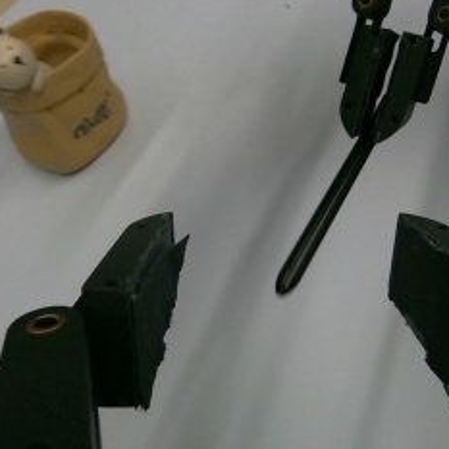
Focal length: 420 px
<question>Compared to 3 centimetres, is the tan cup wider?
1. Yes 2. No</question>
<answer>1.</answer>
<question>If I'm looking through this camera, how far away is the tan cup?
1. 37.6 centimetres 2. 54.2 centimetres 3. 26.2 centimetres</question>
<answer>3.</answer>
